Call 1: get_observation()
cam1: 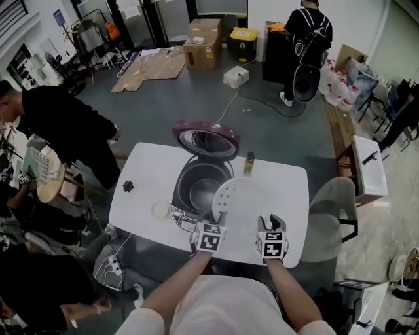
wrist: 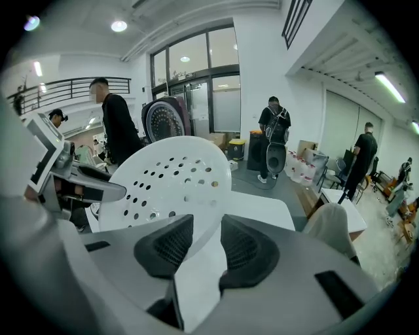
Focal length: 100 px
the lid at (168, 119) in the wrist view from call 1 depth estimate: 0.34m.
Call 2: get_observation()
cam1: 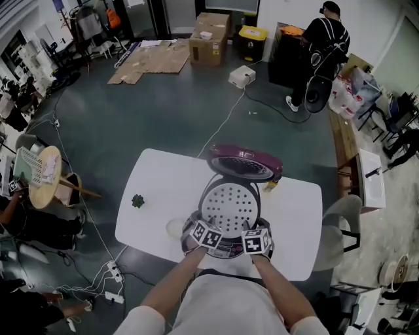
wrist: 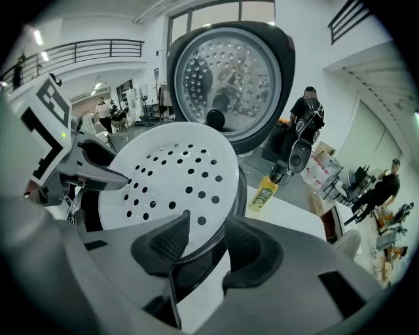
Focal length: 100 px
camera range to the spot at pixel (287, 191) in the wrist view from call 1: 1.45m.
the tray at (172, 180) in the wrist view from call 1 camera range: 0.16m.
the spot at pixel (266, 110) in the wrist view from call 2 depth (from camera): 0.14m.
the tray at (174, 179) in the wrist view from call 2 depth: 0.16m.
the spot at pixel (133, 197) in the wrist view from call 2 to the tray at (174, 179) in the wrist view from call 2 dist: 0.09m.
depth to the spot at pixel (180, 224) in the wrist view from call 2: 0.08m.
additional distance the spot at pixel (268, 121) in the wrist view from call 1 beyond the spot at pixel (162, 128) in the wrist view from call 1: 0.89m.
